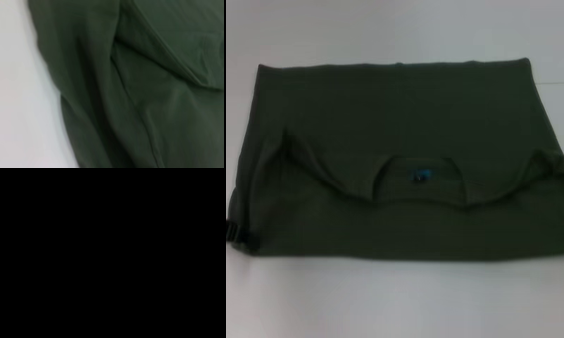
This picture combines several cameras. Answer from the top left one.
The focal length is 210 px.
does the spot at x=37, y=45 sit closer to the lens than the table near x=21, y=105 does
A. No
B. Yes
=> A.
Depth to the spot at x=20, y=61, please.
A. 0.070 m
B. 0.197 m
C. 0.330 m
D. 0.117 m
=> B.
Estimate how far from the lens the spot at x=31, y=160 is.
A. 0.347 m
B. 0.715 m
C. 0.169 m
=> C.
